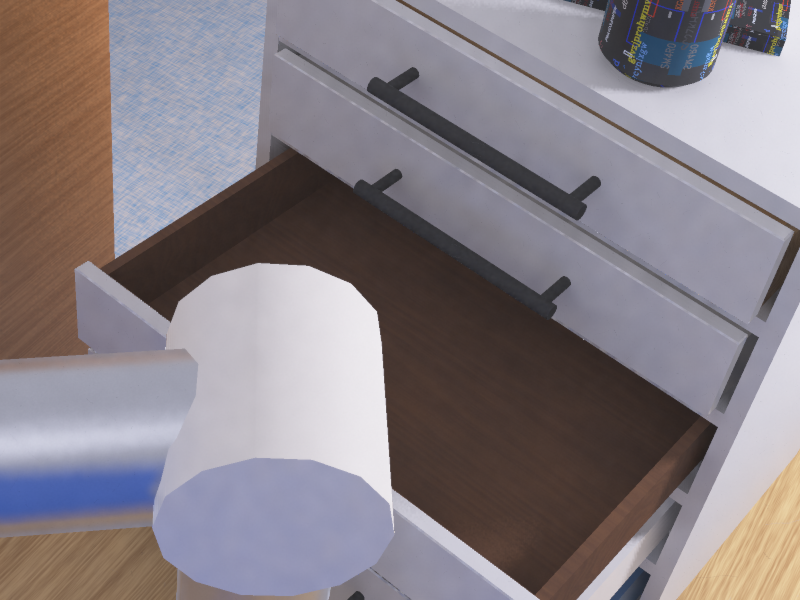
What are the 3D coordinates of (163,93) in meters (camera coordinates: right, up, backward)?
(-0.415, 0.363, -2.467)

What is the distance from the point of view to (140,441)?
1.929 feet

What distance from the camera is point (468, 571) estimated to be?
0.809 m

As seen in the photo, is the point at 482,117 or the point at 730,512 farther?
the point at 730,512

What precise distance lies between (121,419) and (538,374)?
1.551ft

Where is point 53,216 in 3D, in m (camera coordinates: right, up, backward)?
(-0.368, 0.089, -1.492)

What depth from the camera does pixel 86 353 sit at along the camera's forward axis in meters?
1.699

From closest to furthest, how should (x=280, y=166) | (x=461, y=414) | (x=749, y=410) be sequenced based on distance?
(x=749, y=410) < (x=461, y=414) < (x=280, y=166)

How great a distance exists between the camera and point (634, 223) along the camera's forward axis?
0.844 metres

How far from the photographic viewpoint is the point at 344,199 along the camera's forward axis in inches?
43.90

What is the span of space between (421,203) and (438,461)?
17.6 cm

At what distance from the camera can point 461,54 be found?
2.841 feet

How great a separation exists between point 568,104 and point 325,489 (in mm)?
354

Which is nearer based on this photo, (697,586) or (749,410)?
(749,410)

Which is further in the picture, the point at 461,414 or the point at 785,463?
the point at 785,463

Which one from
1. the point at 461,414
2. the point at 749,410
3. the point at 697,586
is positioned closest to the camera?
the point at 749,410

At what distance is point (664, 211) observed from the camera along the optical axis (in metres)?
0.824

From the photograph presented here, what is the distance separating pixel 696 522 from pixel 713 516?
59 mm

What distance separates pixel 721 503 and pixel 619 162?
0.313 meters

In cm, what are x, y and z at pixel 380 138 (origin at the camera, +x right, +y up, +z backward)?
(-1.3, 11.0, -95.4)

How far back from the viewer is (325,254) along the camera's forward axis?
1069 millimetres

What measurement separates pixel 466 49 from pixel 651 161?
5.49 inches

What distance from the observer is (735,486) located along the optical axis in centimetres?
102.6
